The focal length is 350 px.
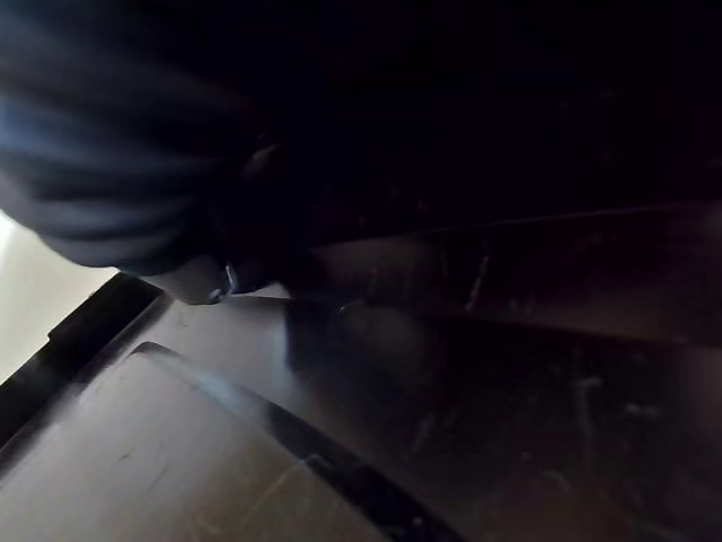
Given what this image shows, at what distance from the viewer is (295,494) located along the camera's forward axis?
2.62 inches

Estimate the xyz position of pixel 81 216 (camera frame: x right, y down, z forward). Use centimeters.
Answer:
(-4.7, -1.3, 6.4)

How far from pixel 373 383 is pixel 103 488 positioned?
8.4 cm

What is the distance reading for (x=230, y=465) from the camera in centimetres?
7.6

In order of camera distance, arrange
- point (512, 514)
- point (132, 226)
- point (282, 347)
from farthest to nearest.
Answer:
point (282, 347), point (132, 226), point (512, 514)

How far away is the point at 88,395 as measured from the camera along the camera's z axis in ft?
0.443

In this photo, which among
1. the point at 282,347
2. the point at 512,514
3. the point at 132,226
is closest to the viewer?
the point at 512,514

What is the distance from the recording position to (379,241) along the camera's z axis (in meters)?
0.091

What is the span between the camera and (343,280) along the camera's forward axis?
3.65 inches

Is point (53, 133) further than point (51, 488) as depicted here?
No

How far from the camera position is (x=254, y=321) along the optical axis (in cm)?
10.5

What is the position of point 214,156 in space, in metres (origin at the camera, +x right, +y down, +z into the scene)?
(-0.023, -0.024, 0.065)

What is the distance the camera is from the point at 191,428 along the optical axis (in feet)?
0.294

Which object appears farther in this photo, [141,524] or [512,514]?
[141,524]

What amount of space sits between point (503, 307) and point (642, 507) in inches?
1.28

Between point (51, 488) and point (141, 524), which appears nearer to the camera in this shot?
point (141, 524)

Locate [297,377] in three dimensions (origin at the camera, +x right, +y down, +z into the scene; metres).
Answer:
(-0.011, 0.021, 0.082)

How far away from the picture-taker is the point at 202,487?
78 mm

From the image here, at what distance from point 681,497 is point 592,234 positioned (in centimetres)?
4.0

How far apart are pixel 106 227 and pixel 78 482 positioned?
0.084 meters

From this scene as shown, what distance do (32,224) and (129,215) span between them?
1.6 cm

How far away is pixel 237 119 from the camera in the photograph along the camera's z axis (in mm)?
62
